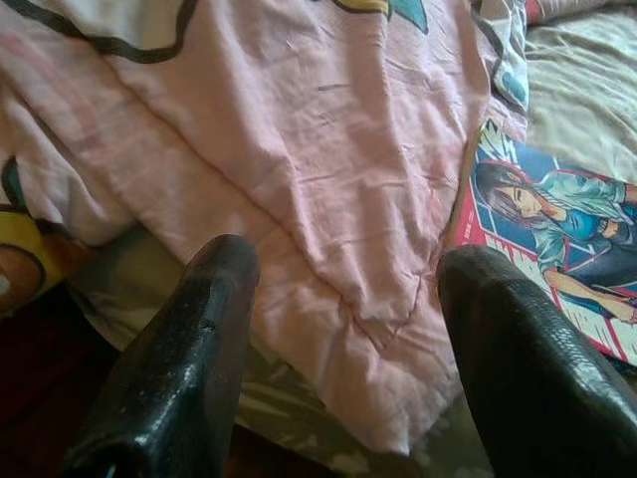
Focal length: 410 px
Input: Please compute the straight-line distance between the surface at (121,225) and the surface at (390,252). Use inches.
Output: Straight-line distance, the surface at (121,225) to the surface at (390,252): 6.3 in.
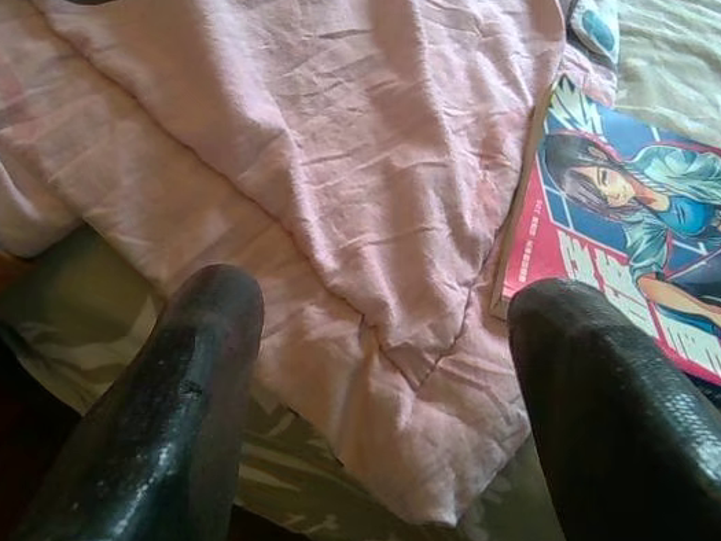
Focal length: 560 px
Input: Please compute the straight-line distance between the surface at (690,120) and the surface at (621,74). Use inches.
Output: Straight-line distance, the surface at (690,120) to the surface at (621,74): 2.0 in.
